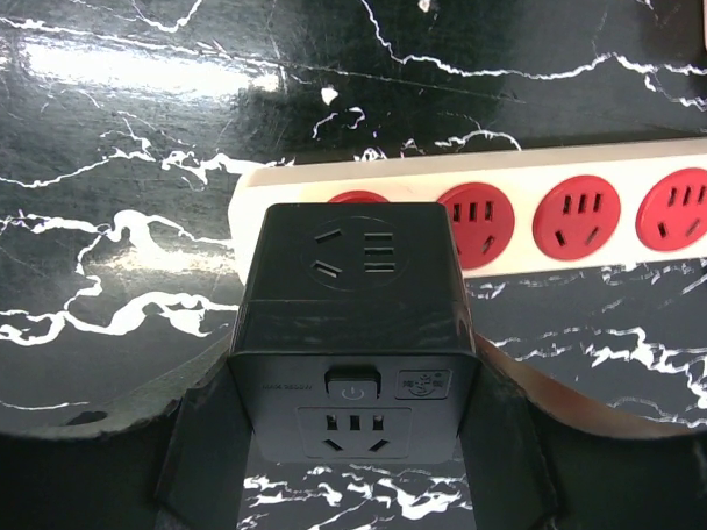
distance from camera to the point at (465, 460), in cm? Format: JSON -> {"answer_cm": 12.3}
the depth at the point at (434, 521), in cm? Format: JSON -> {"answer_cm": 30.6}
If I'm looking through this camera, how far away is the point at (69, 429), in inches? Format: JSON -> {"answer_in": 2.5}
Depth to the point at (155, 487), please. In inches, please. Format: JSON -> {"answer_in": 2.8}
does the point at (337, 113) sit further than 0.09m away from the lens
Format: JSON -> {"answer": true}
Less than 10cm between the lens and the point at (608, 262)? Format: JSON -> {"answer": false}
